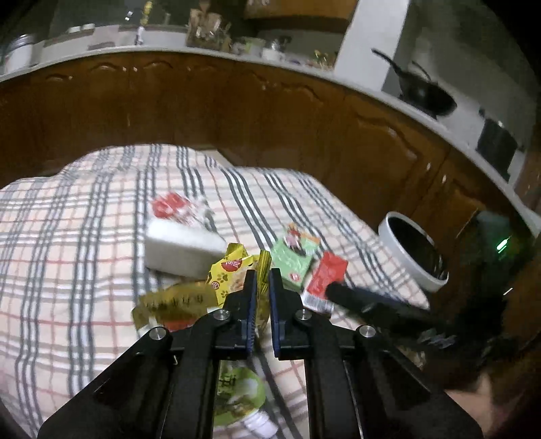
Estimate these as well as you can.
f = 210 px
Is the white rectangular tissue pack at (179,244) in front of the gold foil wrapper at (172,304), as seen from the camera?
(A) No
(B) Yes
Answer:
A
Is point (267,351) in front of the yellow foil snack wrapper at (230,273), as seen from the camera?
(A) Yes
(B) No
Answer:
B
Is the red-printed plastic bag at (170,206) in front of the green-labelled cup lid at (237,395), as seen from the camera?
(A) Yes
(B) No
Answer:
B
